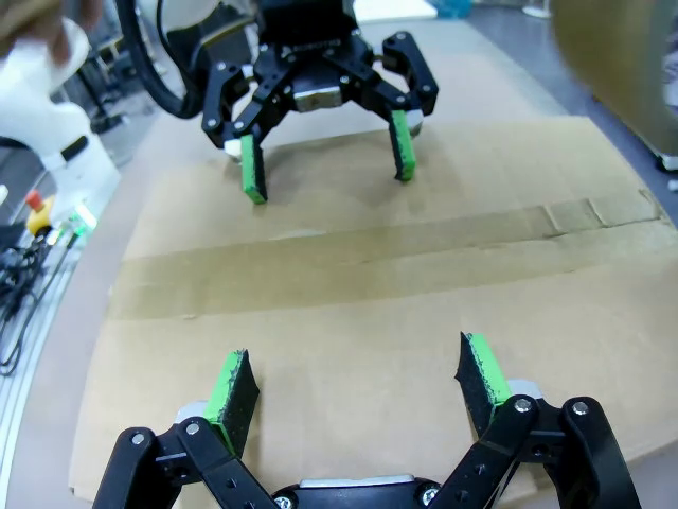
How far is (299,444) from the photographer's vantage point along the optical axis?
134mm

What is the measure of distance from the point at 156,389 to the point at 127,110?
350.6cm

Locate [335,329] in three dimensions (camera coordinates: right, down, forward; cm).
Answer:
(-0.2, 2.9, 16.4)

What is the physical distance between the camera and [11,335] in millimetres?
517

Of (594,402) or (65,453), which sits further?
(65,453)

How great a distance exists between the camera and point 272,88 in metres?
0.219

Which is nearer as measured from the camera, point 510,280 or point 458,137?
point 510,280

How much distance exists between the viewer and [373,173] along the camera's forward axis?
0.237 m

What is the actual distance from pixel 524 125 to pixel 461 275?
153 mm

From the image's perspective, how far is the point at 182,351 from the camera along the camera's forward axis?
0.167m

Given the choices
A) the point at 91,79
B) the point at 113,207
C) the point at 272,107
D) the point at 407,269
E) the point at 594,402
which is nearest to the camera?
the point at 594,402

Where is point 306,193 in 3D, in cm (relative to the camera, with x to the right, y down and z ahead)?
(-2.0, -4.2, 23.3)

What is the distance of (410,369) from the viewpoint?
0.146 metres

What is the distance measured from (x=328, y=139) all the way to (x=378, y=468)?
0.222 metres

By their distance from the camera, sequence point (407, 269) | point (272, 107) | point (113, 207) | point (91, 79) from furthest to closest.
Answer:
point (91, 79), point (113, 207), point (272, 107), point (407, 269)

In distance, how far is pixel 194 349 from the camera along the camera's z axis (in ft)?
0.549

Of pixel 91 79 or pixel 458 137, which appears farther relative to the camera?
pixel 91 79

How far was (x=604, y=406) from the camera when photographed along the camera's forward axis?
0.390 ft

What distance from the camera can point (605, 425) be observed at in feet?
0.246

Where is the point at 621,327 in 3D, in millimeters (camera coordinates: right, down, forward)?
(126, 29, 139)

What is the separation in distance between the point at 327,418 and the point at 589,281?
13.5 cm

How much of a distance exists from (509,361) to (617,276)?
79 millimetres

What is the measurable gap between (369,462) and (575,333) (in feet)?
0.330
